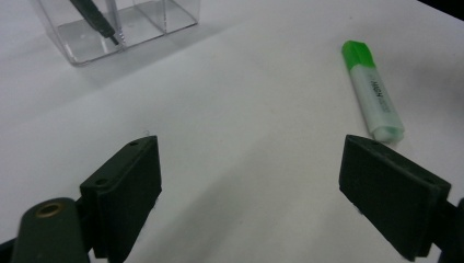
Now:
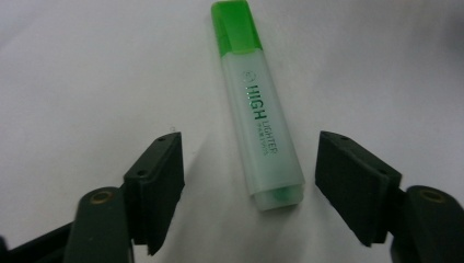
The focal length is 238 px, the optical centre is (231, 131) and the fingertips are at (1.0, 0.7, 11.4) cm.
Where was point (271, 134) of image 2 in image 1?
[386, 104]
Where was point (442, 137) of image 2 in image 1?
out of view
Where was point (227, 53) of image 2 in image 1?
[357, 64]
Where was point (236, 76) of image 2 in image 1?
[364, 75]
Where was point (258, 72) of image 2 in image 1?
[376, 77]
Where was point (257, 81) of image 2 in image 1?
[376, 80]
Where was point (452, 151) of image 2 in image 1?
out of view
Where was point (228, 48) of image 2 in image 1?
[358, 62]
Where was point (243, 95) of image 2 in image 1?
[368, 85]
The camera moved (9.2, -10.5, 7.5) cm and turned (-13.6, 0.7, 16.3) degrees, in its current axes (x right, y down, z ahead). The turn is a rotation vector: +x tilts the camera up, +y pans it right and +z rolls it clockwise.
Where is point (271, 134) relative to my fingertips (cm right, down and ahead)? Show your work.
Match in image 1: (386, 104)
Lens distortion: small
Corrected for the turn = (386, 104) rotated by (13.6, -0.7, -16.3) degrees = (371, -1)
Disparity in y = -1 - 134 = -135 px
Pixels from centre = -1 - 131 = -132 px
Depth = (focal length * move down - pixels from centre * move ahead) / disparity = (238 * (-10.5) - (-132) * 7.5) / (-135) = (-2499 - (-990)) / (-135) = -1509 / (-135) = 11.2 cm
Right of the camera = (x - centre x) * depth / focal length = (271 - 231) * 11.2 / 238 = 1.9 cm
Down from the camera = (y - centre y) * depth / focal length = (134 - 131) * 11.2 / 238 = 0.1 cm
From the fingertips = (right, down, depth) - fingertips = (1.9, 0.1, 11.2) - (1.0, 0.7, 11.4) = (0.9, -0.6, -0.2) cm
Between the fingers? yes
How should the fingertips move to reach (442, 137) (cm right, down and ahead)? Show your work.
Match in image 1: out of view, so can't triangulate
Depth by eye: about 13.1 cm
Right of the camera = (x - centre x) * depth / focal length = (442 - 231) * 13.1 / 238 = 11.6 cm
Down from the camera = (y - centre y) * depth / focal length = (137 - 131) * 13.1 / 238 = 0.3 cm
From the fingertips = (right, down, depth) - fingertips = (11.6, 0.3, 13.1) - (1.0, 0.7, 11.4) = (10.6, -0.4, 1.7) cm
Between the fingers? no
